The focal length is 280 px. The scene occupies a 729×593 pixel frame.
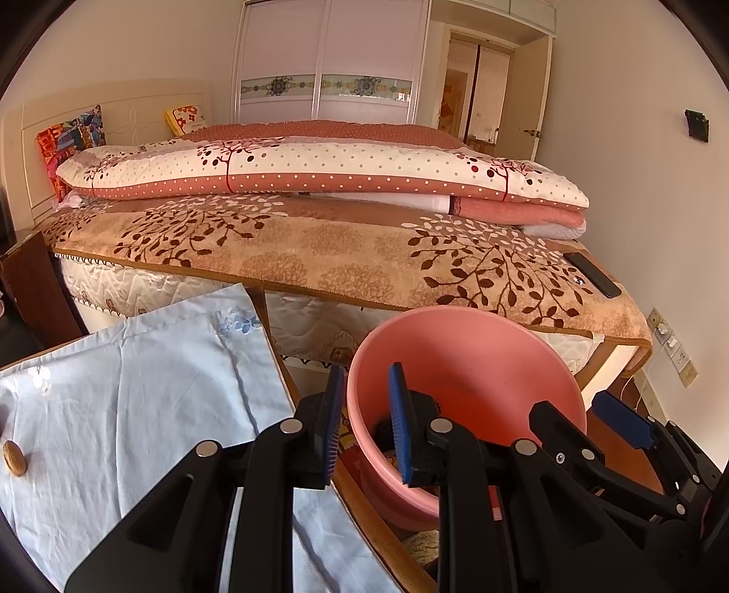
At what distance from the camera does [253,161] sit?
528 millimetres

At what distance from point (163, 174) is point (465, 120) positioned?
335.0 cm

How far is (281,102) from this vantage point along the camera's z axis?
206.7 cm

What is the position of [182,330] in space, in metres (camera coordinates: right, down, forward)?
(-0.199, 0.032, 0.256)

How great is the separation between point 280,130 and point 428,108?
1.796 meters

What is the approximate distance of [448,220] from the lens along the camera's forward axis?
547mm

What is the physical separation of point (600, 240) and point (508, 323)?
1665 mm

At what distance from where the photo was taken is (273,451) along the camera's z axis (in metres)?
0.064

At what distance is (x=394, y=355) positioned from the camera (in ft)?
0.928

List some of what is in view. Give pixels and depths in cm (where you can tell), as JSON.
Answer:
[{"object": "tan leaf-patterned blanket", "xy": [319, 256], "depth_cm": 40.7}, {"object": "white headboard", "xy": [137, 110]}, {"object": "blue cloth", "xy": [137, 392], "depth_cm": 19.4}]

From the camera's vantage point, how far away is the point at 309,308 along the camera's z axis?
429 millimetres

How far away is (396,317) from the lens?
0.273 metres

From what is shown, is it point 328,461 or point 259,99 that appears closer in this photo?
point 328,461

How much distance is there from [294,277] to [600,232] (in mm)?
1823

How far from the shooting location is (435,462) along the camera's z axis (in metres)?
0.067

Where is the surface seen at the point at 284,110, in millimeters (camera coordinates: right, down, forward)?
(-769, -1784, 2119)

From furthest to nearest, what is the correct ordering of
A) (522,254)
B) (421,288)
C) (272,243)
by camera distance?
(522,254) → (272,243) → (421,288)

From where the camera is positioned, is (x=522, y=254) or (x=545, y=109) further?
(x=545, y=109)
